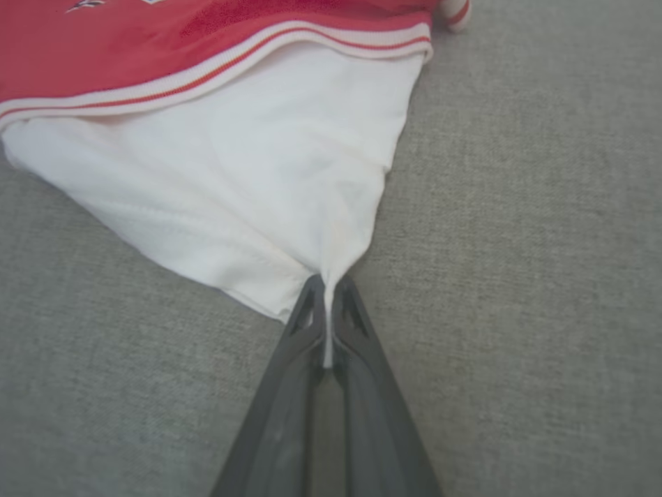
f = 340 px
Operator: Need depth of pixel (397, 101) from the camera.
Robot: 5.4 in
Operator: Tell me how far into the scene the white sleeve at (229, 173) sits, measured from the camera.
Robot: 5.1 in
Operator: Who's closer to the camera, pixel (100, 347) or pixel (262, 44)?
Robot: Pixel (100, 347)
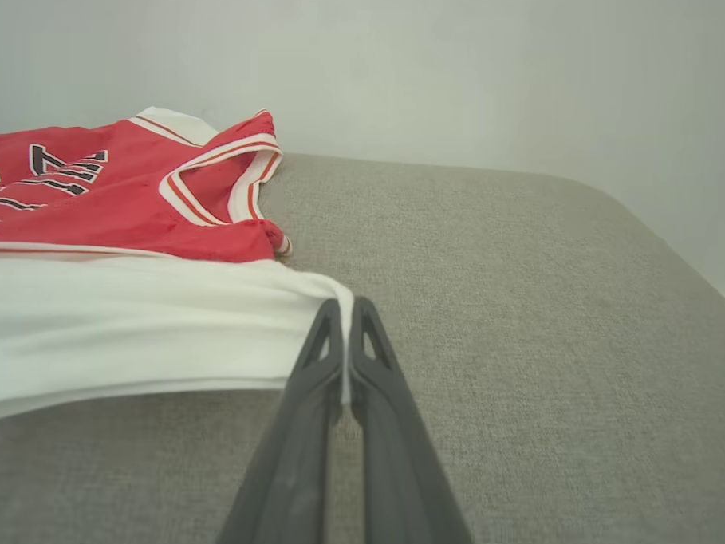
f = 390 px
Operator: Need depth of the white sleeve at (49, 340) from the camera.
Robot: 4.5 in
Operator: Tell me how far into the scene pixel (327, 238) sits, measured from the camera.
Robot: 10.5 in
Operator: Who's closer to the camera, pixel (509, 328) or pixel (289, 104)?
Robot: Pixel (509, 328)
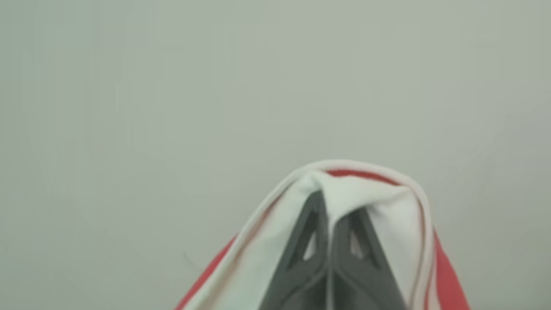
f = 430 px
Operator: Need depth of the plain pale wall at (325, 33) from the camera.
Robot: 15.2 in
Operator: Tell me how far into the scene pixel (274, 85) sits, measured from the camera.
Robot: 16.2 in
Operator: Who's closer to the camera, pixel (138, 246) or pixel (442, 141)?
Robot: Pixel (442, 141)
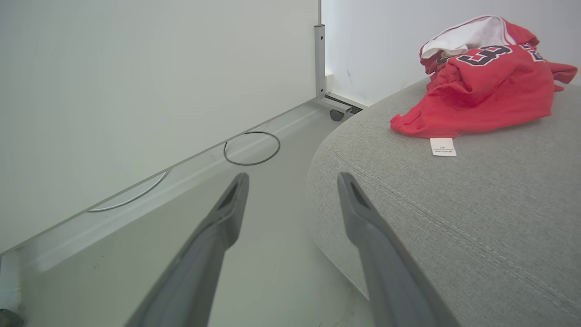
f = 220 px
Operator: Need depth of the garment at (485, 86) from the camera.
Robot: 10.5 in
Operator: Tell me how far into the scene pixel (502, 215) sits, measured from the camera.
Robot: 8.3 in
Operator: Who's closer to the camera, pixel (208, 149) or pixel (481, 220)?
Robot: Pixel (481, 220)
